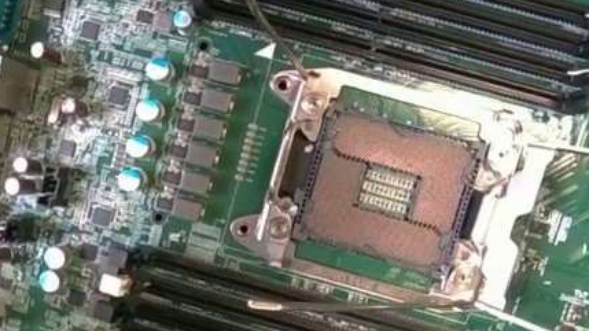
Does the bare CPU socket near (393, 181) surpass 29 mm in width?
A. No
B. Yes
B
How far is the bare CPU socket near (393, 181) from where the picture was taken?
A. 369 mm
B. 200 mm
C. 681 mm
B
